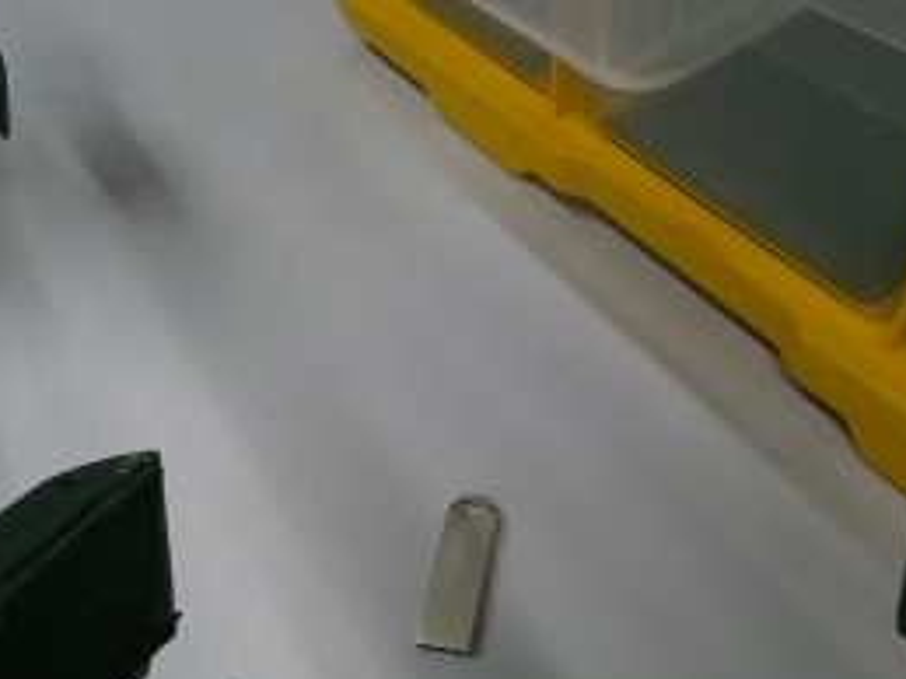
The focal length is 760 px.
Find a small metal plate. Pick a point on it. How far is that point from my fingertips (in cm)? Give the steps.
Where the fingertips would meet: pixel (517, 464), depth ≈ 11.2 cm
Small metal plate: pixel (470, 526), depth ≈ 18.8 cm
Forward = object depth - fingertip depth = 18.8 - 11.2 = 7.6 cm
Right of the fingertips ≈ -0.5 cm
Down from the fingertips ≈ 2.0 cm
Total distance = √(forward² + right² + down²) = √(7.6² + (-0.5)² + 2.0²) = 7.9 cm
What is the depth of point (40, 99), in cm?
32.7
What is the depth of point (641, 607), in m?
0.174
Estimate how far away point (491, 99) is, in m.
0.252
